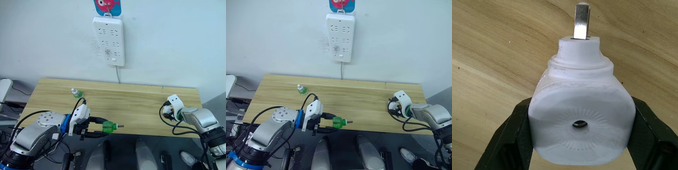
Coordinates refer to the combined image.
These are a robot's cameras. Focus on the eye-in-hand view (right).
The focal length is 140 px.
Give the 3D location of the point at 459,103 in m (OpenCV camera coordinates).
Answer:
(-0.102, 0.019, 0.131)

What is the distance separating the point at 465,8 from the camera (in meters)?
0.101

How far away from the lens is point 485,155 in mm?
56

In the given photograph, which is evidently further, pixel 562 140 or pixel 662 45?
pixel 662 45

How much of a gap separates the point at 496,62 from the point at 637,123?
0.111m

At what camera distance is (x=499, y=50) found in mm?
110

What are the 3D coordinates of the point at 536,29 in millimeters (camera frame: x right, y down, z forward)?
(-22, -43, 105)

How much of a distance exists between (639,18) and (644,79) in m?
0.049

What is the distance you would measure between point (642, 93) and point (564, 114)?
0.290ft

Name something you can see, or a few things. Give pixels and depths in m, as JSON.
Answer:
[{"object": "mosquito repellent heater", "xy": [581, 124], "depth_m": 0.076}]

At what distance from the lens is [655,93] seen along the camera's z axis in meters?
0.122

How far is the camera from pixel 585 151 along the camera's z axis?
0.078 m

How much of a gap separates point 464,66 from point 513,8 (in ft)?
0.211

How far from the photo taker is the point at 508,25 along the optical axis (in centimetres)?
10.4

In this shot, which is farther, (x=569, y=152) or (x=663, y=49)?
(x=663, y=49)

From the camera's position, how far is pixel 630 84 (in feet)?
0.391

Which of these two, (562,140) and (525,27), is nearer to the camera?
(562,140)

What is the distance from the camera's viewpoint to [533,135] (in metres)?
0.075
